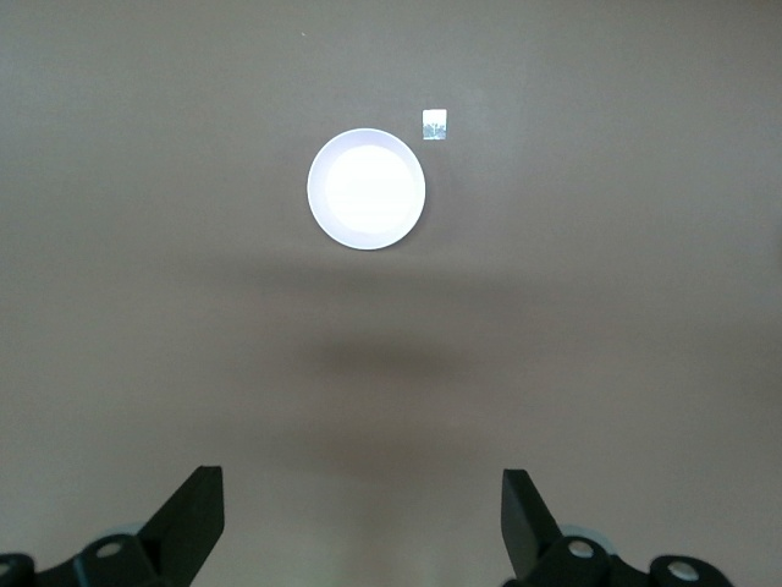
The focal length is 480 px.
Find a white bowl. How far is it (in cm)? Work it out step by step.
Location: (364, 182)
Opposite edges: (366, 129), (366, 248)
Apparent size = 248 − 129 = 119 px
Actual size ≈ 12.6 cm
Depth = focal length × actual size / apparent size = 480 × 12.6 / 119 = 50.8 cm
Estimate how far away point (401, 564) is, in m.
0.642
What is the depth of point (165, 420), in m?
0.598
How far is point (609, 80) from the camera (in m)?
0.480
